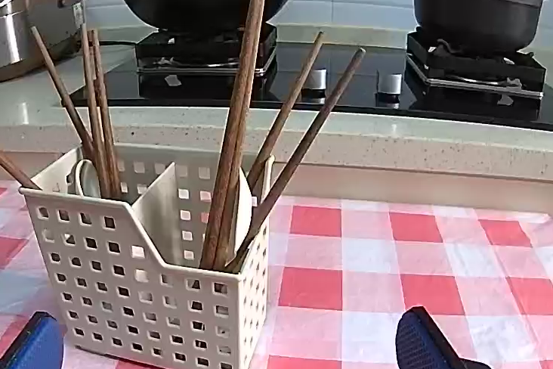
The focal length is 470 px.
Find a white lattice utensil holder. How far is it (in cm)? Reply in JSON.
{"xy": [137, 297], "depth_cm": 29.6}
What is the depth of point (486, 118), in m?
0.530
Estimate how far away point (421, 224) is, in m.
0.498
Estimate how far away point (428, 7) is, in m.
0.660
